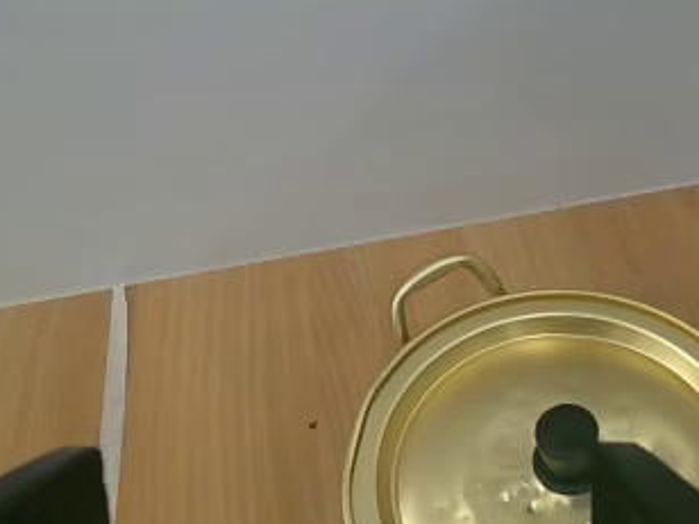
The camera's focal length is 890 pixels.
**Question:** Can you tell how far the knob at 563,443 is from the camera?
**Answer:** 31.0 cm

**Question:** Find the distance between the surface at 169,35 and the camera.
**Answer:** 41.1 cm

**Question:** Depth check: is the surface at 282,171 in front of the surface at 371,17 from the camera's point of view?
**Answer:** nope

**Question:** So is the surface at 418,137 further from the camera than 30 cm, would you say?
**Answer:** yep

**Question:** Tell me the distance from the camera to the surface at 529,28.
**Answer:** 42.0 cm

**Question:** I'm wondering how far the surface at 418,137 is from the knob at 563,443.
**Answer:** 21.0 cm

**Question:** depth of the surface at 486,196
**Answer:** 50.6 cm

